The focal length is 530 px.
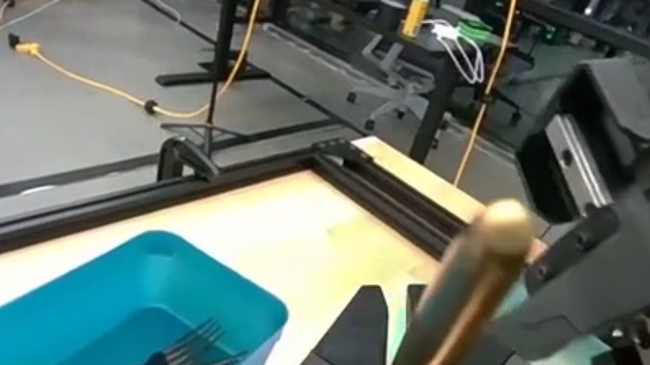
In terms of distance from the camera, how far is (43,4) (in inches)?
136.72

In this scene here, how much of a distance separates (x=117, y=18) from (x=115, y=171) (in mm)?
1919

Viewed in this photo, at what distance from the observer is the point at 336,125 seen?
3.097 m

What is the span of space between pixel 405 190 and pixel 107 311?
38.6 centimetres

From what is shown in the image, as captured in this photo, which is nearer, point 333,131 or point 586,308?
point 586,308

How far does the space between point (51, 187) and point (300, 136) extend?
4.196 feet

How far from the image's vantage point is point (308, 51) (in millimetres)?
4080

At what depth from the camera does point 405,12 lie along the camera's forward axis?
6.462ft

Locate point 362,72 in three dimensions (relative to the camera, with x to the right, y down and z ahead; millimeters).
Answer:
(262, -751, 3707)

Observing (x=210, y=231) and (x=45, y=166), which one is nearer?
(x=210, y=231)

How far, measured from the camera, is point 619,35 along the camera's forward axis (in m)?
2.858

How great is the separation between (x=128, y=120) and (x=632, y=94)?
2.538m

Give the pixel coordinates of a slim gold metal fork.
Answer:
(477, 283)

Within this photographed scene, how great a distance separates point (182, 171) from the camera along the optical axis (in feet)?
1.915

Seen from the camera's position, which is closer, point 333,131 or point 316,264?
point 316,264

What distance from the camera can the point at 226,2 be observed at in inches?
114.24

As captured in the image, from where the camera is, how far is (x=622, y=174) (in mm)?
161

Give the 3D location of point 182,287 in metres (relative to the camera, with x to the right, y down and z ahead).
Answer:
(-0.107, 0.079, 0.398)
